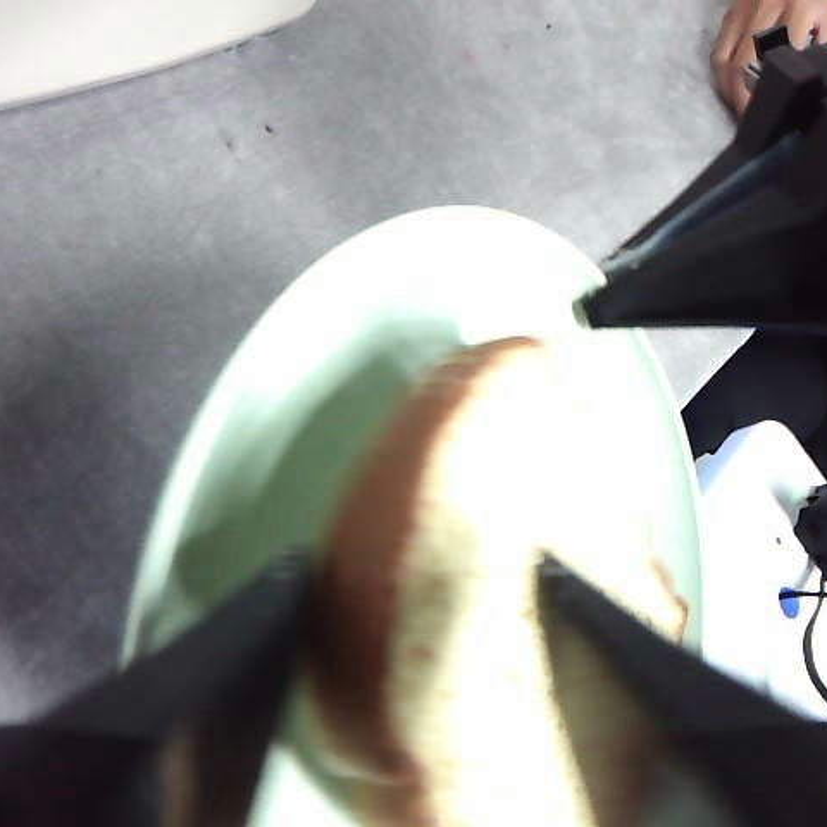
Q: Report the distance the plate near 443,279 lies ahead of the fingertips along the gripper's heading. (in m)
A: approx. 0.062 m
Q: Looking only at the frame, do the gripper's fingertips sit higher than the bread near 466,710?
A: yes
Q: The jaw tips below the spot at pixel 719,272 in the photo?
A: yes
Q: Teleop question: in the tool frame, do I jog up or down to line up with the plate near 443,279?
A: up
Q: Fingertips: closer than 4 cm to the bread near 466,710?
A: yes
